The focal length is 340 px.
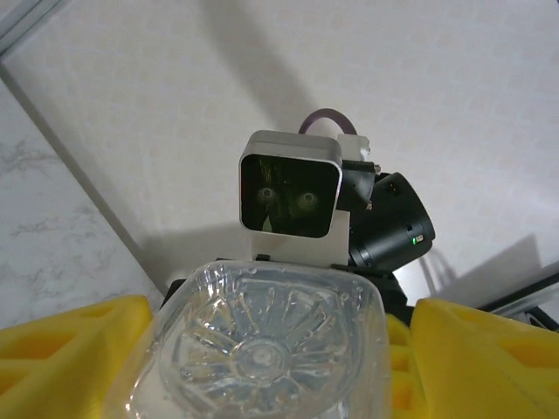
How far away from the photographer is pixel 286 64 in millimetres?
659

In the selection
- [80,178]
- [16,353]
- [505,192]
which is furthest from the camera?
[80,178]

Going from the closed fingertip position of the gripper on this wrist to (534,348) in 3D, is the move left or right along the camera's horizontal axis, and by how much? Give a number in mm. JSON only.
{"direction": "right", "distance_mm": 51}

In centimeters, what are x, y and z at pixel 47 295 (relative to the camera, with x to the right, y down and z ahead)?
(-35.0, 13.3, 51.3)

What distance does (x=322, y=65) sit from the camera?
654 millimetres

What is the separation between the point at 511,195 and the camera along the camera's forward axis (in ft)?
2.238

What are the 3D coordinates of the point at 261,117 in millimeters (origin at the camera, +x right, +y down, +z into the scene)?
(-34, -183, 690)

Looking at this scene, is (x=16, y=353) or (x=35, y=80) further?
(x=35, y=80)

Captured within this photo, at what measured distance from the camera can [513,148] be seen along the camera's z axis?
65.8cm

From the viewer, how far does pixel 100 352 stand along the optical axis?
70 mm

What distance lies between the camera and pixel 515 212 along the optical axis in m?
0.690

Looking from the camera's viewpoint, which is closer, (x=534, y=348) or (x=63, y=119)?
(x=534, y=348)

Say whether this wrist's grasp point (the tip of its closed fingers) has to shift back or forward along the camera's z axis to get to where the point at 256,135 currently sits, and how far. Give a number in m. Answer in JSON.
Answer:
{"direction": "forward", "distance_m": 0.050}

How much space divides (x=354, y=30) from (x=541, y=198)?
49.9cm

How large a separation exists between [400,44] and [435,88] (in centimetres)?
10.5

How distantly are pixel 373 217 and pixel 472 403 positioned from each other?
163 mm

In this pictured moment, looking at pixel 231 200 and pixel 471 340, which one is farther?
pixel 231 200

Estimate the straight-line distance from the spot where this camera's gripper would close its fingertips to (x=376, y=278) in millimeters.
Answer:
92

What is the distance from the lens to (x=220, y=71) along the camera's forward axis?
0.675 metres

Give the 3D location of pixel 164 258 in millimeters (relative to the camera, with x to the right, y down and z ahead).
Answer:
(-265, 118, 796)

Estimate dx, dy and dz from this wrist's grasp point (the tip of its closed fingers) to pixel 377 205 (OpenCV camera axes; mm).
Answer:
(65, -31, 131)

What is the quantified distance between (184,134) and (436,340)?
27.60 inches

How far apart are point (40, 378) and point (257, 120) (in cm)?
66.8

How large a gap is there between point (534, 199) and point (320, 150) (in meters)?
0.734

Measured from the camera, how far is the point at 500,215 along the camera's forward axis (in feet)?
2.279

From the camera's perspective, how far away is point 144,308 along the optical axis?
9.2 cm

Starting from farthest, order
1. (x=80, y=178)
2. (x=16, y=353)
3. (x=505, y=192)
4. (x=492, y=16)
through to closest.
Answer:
1. (x=80, y=178)
2. (x=505, y=192)
3. (x=492, y=16)
4. (x=16, y=353)
